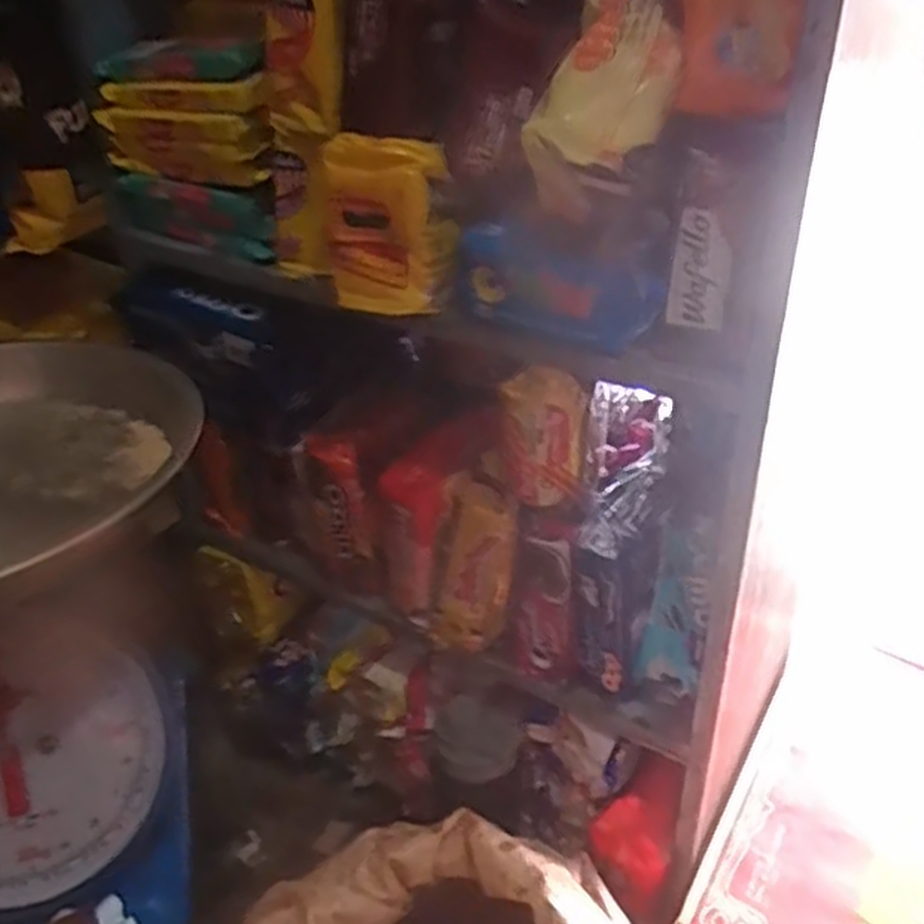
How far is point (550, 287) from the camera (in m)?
0.525
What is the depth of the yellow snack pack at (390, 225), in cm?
57.9
